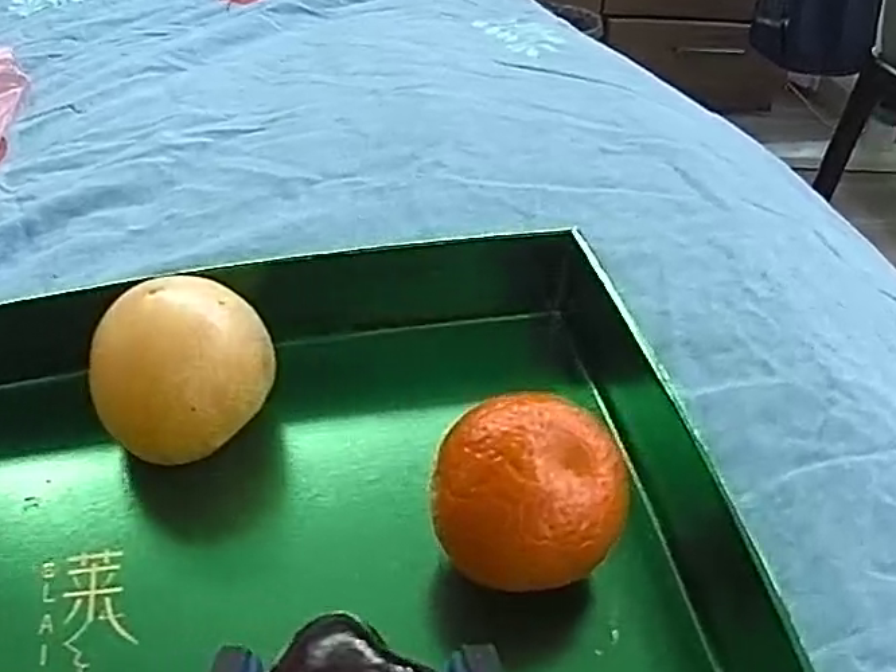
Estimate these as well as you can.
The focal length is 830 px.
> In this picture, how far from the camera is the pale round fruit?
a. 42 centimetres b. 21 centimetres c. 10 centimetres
b
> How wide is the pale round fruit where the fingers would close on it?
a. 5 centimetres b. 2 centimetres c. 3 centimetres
a
